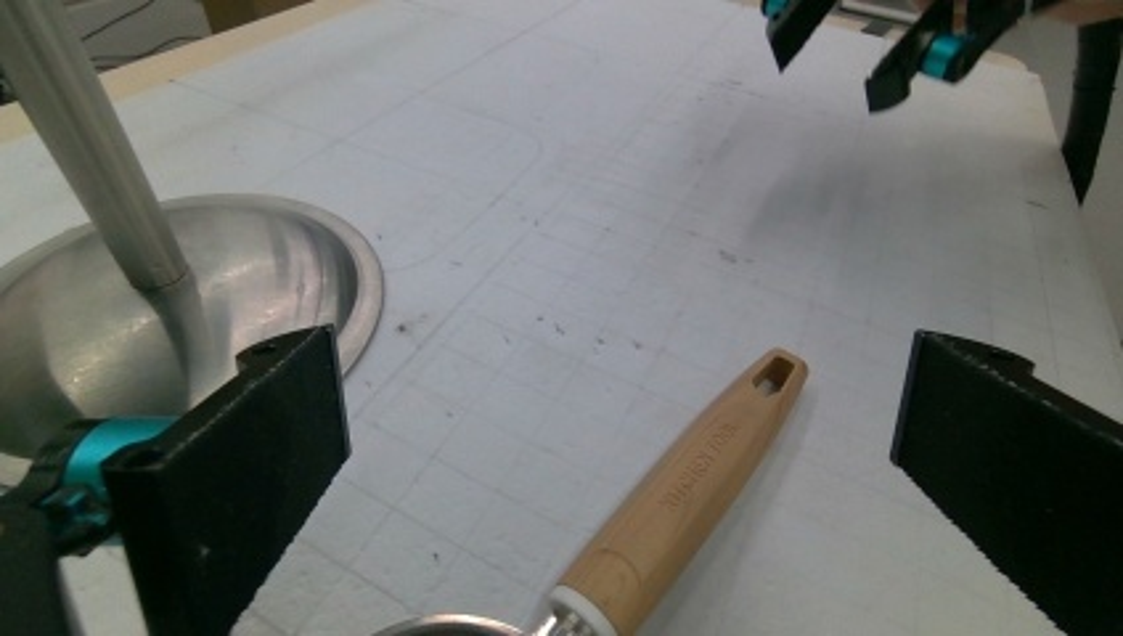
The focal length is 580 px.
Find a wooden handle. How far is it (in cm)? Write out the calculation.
Pixel: (629, 563)
Endpoints: (656, 464), (721, 514)
Apparent span = sqrt((721 - 656)^2 + (514 - 464)^2) = 82 px
Physical span: about 2.2 cm
Distance = focal length * physical span / apparent span = 580 * 2.2 / 82 = 15.6 cm
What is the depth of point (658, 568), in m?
0.144
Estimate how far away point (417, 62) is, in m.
0.389
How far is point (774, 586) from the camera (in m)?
0.160
